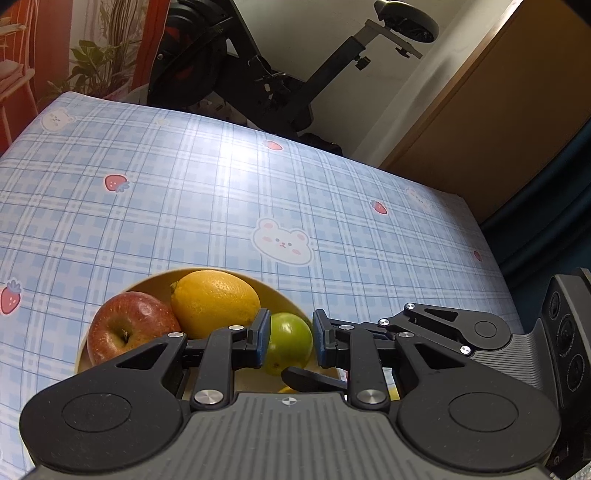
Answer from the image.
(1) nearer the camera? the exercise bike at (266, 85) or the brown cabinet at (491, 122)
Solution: brown cabinet
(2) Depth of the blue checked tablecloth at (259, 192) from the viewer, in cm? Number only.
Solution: 29.7
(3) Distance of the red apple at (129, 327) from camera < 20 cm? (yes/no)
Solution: yes
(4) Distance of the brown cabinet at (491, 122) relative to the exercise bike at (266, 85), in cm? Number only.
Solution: 58.0
